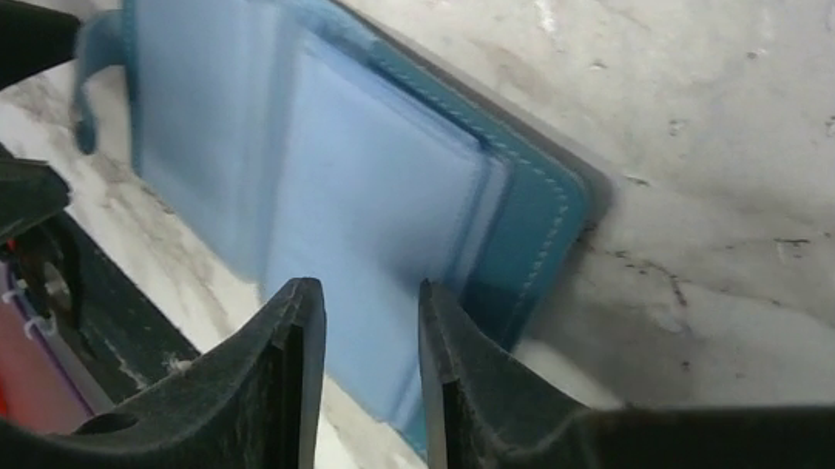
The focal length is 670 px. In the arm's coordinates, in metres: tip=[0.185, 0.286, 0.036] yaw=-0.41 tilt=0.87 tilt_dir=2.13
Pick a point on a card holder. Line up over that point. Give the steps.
Card holder: at (341, 173)
Where the gripper would land: (407, 272)
Offset right in the picture: about -0.020 m
Offset up in the picture: about 0.019 m
Picture right, in the arm's axes = (cos(yaw), sin(yaw)) = (cos(-0.41), sin(-0.41)) = (0.917, -0.399)
Picture up, in the arm's axes = (-sin(yaw), cos(yaw)) = (0.399, 0.917)
Move = offset right * picture right + offset up * picture up = -0.020 * (0.917, -0.399) + 0.019 * (0.399, 0.917) = (-0.011, 0.025) m
New position = tip + move = (0.185, 0.286) + (-0.011, 0.025) = (0.174, 0.311) m
Distance to move = sqrt((-0.011)^2 + 0.025^2) = 0.027 m
Lined up before moving (within 0.02 m)? 0.027 >= 0.02, so no
